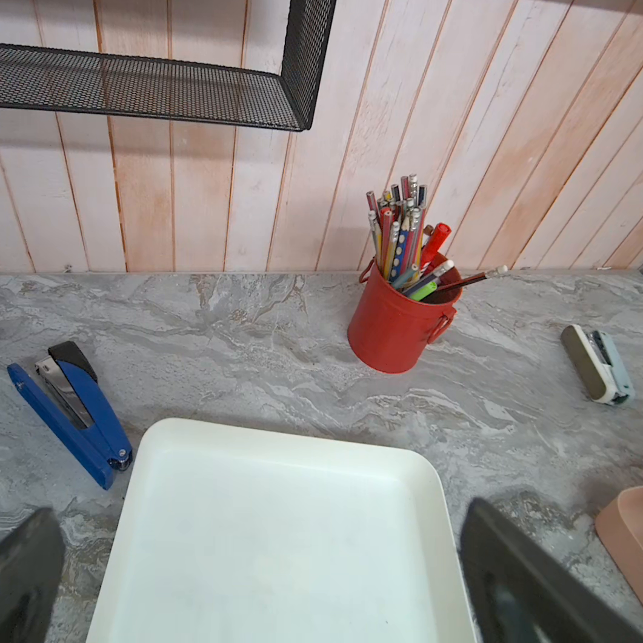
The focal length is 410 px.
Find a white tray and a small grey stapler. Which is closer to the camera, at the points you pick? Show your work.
White tray: at (281, 538), depth ≈ 34.4 cm
Small grey stapler: at (593, 351), depth ≈ 50.3 cm
Comparison: 34.4 < 50.3
Answer: white tray
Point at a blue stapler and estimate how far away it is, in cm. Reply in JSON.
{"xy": [71, 404], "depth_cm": 38.4}
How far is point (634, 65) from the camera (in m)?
0.481
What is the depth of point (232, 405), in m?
0.425
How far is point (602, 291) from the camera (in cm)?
63.6
